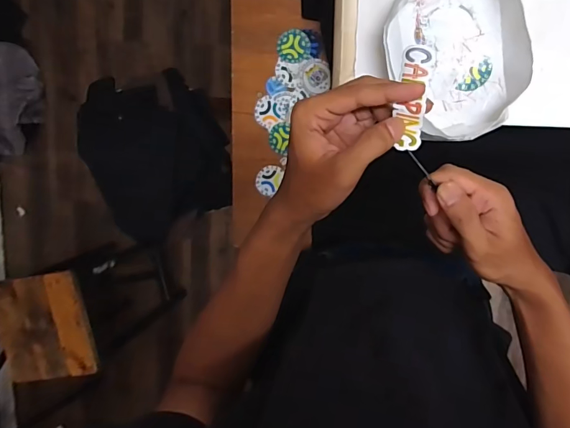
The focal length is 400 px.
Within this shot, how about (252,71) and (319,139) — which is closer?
(319,139)

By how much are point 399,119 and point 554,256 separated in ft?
1.73

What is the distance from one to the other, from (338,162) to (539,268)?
0.653 ft

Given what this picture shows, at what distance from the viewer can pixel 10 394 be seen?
1891 mm

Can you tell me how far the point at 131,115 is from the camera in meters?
0.93

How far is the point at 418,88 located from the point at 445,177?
83 mm

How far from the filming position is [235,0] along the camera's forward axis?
2.251 ft

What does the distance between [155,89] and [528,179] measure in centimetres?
81.8

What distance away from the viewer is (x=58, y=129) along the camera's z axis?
1766mm

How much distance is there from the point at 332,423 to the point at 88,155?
0.87m

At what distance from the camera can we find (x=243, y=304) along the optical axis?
38.9 cm

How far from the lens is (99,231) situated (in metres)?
1.93

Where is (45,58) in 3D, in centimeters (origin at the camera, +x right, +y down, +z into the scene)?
(-97.4, -64.4, 175.2)

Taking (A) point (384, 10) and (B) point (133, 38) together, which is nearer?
(A) point (384, 10)

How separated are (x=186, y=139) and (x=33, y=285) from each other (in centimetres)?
63.7

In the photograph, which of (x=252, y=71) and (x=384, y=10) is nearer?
(x=384, y=10)

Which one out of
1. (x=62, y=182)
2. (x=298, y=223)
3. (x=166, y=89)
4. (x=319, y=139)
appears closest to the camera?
(x=319, y=139)

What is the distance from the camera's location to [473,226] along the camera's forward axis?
29.9 cm

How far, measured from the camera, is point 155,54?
1589 millimetres

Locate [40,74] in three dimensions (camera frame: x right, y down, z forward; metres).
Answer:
(-1.009, -0.589, 1.784)

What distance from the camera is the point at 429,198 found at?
0.32m

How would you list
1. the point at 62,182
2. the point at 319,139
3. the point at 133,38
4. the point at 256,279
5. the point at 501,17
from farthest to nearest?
the point at 62,182 > the point at 133,38 > the point at 501,17 > the point at 256,279 > the point at 319,139

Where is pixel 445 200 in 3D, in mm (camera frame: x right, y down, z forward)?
(126, -11, 301)
